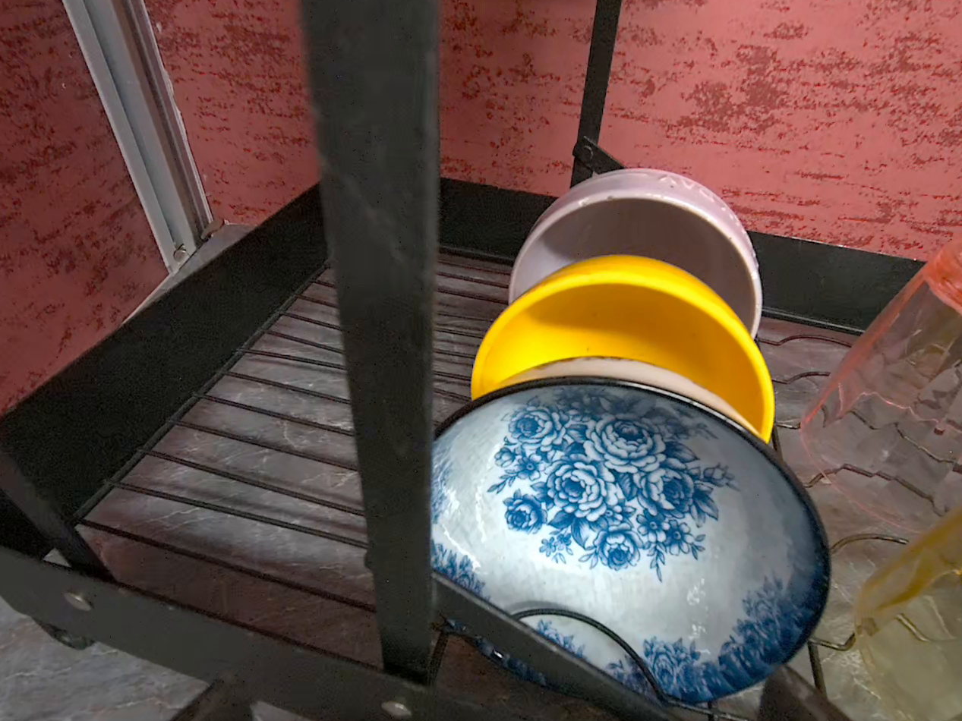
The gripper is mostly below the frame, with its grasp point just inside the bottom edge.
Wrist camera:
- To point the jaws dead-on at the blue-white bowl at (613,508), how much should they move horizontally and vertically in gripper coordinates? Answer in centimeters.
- The gripper should go 4.3 cm to the right and 3.1 cm down.
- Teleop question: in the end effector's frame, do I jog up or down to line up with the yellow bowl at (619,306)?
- In gripper coordinates, the vertical direction toward the yellow bowl at (619,306) is up.
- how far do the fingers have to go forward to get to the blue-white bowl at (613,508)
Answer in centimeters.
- 9.5 cm ahead.
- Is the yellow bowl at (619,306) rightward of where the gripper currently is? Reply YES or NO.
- YES
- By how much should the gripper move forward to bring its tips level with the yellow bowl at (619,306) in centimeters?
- 11.3 cm or so.
